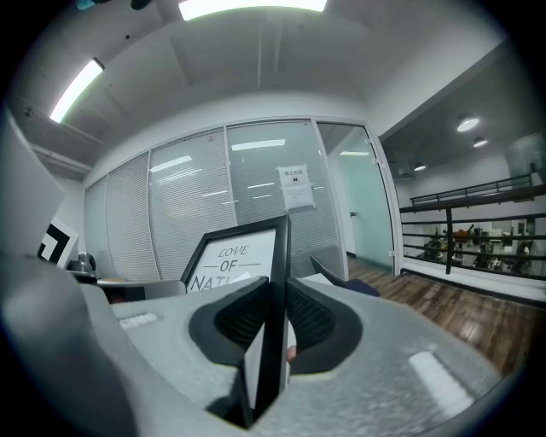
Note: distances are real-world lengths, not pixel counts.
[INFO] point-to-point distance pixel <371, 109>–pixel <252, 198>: 2.4 m.
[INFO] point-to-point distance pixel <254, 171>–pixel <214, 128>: 0.8 m.
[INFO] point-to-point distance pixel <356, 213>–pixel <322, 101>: 2.0 m.
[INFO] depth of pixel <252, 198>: 1.4 m.
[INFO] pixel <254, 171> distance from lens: 1.4 m.
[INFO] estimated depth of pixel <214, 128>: 1.3 m.
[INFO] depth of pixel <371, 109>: 1.5 m.
